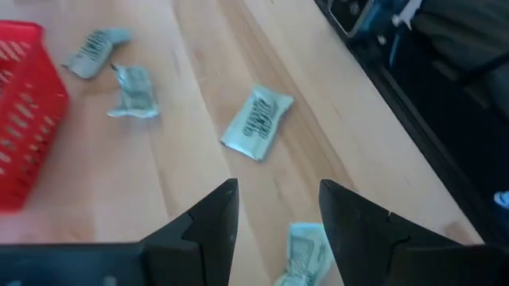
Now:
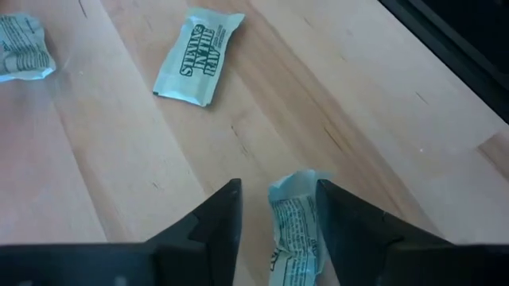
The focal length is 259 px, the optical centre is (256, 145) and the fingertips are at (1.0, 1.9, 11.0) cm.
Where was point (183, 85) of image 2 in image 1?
[243, 141]
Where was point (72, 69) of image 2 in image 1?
[166, 113]
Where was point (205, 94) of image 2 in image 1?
[258, 151]
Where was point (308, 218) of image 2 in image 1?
[313, 257]
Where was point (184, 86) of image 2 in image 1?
[244, 142]
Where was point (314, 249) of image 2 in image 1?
[308, 278]
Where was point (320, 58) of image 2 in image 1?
[341, 140]
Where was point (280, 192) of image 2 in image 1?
[303, 234]
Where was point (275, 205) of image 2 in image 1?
[293, 240]
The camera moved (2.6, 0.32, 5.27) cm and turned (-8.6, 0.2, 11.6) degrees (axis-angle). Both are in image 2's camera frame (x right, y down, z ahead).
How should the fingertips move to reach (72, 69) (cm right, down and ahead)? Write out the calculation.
Same point in image 1: (166, 113)
Lens distortion: small
Corrected for the turn = (166, 113) rotated by (8.6, -0.2, -11.6) degrees = (154, 92)
Disparity in x = 154 - 72 = 82 px
Pixels from centre = 154 - 256 = -102 px
Depth = (focal length * move right - pixels from centre * move ahead) / disparity = (259 * 2.6 - (-102) * 5.27) / 82 = (673.4 - (-537.54)) / 82 = 1210.94 / 82 = 14.8 cm
Right of the camera ~ -10.7 cm
Down from the camera ~ -4.4 cm
Offset = (right, down, depth) - fingertips = (-10.7, -4.4, 14.8) - (1.0, 1.9, 11.0) = (-11.7, -6.3, 3.8) cm
Between the fingers? no
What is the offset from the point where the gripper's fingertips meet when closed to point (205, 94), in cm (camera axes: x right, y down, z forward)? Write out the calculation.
Same point in image 1: (258, 151)
Lens distortion: small
Corrected for the turn = (258, 151) rotated by (8.6, -0.2, -11.6) degrees = (254, 112)
Disparity in x = 254 - 205 = 49 px
Pixels from centre = 254 - 256 = -2 px
Depth = (focal length * move right - pixels from centre * move ahead) / disparity = (259 * 2.6 - (-2) * 5.27) / 49 = (673.4 - (-10.54)) / 49 = 683.94 / 49 = 14.0 cm
Right of the camera = (x - centre x) * depth / focal length = (205 - 256) * 14.0 / 259 = -2.8 cm
Down from the camera = (y - centre y) * depth / focal length = (94 - 145) * 14.0 / 259 = -2.8 cm
Offset = (right, down, depth) - fingertips = (-2.8, -2.8, 14.0) - (1.0, 1.9, 11.0) = (-3.8, -4.7, 3.0) cm
Between the fingers? no
